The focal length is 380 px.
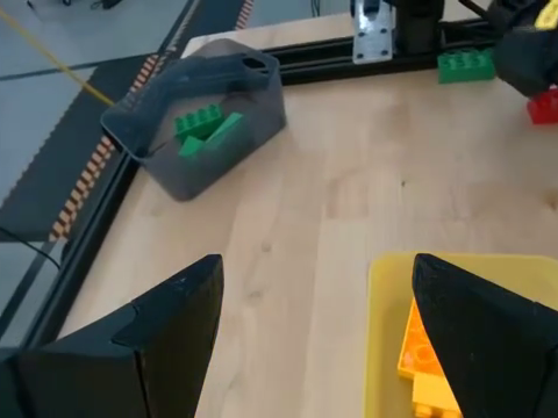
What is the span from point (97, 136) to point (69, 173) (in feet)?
0.855

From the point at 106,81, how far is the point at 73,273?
8.083 feet

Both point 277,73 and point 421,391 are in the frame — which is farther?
point 277,73

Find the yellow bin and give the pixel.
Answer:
(489, 273)

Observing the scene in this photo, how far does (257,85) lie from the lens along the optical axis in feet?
1.588

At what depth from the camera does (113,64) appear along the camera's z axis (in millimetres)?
2616

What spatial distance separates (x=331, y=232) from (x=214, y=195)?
0.479 ft

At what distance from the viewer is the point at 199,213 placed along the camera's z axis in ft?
1.373

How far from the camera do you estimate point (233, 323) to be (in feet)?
1.084

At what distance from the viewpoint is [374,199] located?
1.225ft

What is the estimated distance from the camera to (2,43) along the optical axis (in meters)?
3.378

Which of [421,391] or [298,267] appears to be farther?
[298,267]

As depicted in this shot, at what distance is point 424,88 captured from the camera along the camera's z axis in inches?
17.76

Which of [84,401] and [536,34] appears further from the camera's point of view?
[536,34]

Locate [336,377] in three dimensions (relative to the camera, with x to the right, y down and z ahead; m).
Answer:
(0.043, 0.128, 0.283)

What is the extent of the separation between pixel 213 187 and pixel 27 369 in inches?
15.97

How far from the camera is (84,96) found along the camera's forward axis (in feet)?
7.634

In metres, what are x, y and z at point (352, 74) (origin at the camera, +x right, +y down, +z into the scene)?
(0.097, -0.176, 0.494)
